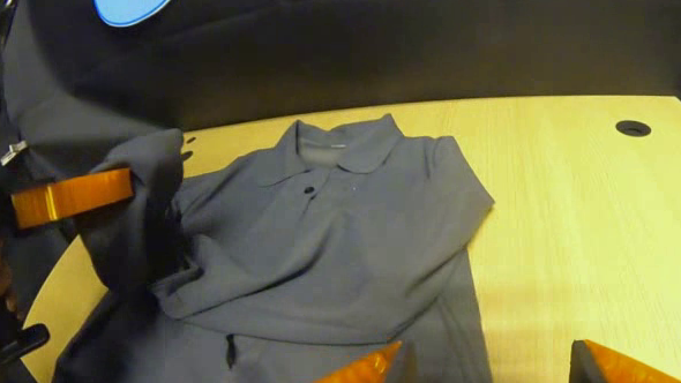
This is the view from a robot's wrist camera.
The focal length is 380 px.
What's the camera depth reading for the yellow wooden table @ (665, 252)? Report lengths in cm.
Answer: That's 22.5 cm.
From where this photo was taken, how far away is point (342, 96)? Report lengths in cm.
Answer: 65.7 cm from the camera.
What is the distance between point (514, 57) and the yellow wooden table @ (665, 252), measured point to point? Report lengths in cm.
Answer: Around 40.9 cm.
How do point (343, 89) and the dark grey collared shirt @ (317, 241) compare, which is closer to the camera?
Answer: The closer one is the dark grey collared shirt @ (317, 241).
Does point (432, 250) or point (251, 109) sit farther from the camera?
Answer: I think point (251, 109).
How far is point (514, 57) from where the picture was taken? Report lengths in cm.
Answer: Around 49.5 cm.
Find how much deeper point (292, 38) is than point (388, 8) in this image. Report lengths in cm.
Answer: About 8.5 cm further away.
